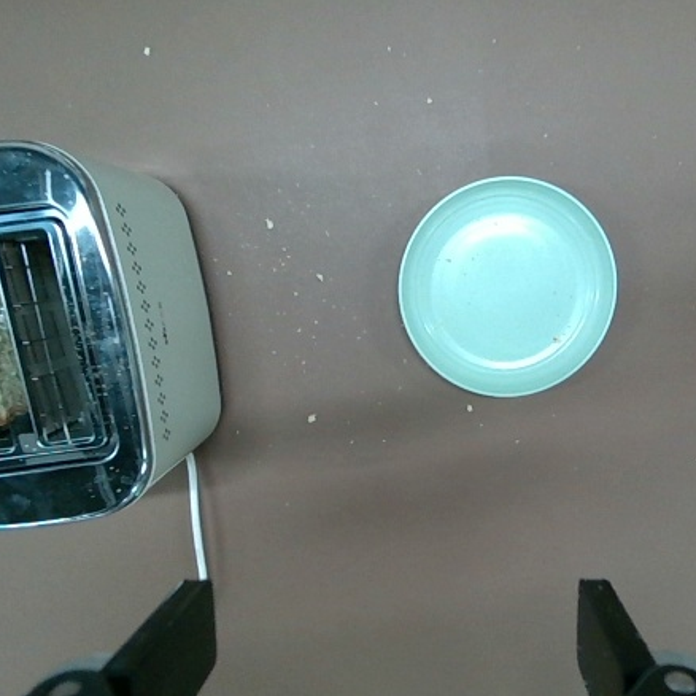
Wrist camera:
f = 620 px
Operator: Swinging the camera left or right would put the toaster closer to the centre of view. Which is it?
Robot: Left.
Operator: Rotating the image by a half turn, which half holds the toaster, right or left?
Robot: Right.
